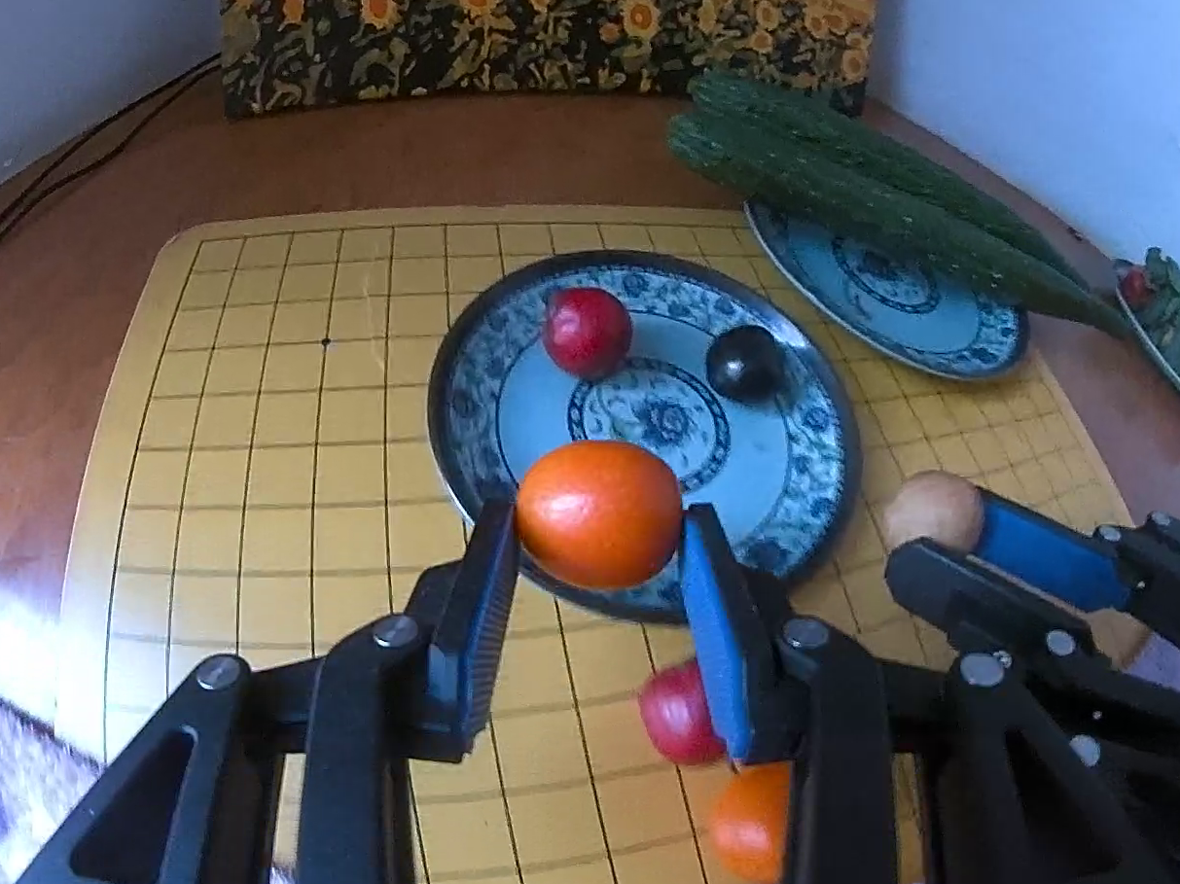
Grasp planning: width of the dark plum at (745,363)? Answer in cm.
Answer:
Best guess: 2.9 cm.
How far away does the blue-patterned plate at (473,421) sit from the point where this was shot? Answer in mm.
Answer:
186 mm from the camera.
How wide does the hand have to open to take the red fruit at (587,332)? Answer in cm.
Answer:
It measures about 3.0 cm.
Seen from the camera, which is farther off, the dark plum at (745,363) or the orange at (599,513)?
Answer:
The dark plum is further away.
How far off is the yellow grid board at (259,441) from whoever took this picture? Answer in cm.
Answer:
Looks like 17.6 cm.
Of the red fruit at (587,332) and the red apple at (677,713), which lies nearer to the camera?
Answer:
The closer one is the red apple.
